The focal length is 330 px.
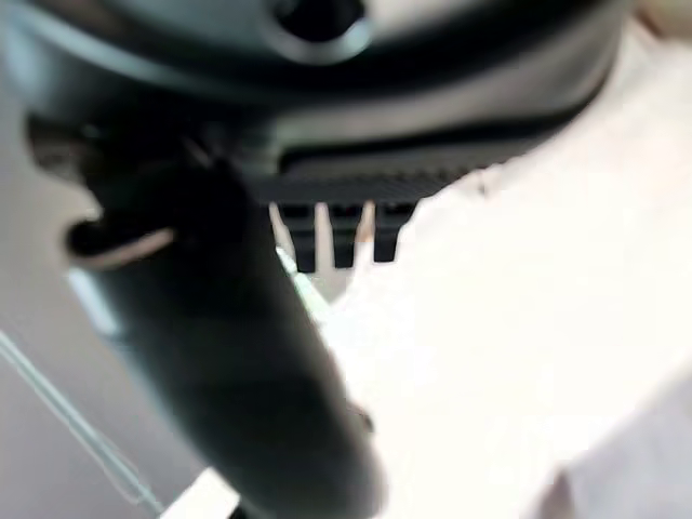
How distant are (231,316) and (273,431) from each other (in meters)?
0.030

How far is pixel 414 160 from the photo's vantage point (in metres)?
0.066

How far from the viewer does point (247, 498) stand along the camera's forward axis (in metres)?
0.081

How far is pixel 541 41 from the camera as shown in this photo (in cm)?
5.3

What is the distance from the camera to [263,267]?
67 millimetres

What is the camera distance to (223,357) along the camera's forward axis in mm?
66

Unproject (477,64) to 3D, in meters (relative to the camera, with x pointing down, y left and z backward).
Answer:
(-0.034, -0.022, -0.054)

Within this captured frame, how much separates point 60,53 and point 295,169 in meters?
0.039

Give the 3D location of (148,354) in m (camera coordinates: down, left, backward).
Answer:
(0.016, 0.037, -0.062)

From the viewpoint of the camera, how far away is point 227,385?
68 mm

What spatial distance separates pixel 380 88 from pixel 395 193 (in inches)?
0.97

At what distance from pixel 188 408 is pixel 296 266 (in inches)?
3.15

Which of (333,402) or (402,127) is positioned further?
(333,402)

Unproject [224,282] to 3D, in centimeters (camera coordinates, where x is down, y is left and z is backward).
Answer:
(0.2, 2.3, -6.3)

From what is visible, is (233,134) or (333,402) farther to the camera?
(333,402)

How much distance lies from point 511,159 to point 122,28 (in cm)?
7.3

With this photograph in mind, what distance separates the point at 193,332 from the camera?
62mm

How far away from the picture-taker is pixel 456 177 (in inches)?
2.84

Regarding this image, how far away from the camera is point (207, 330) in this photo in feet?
0.206
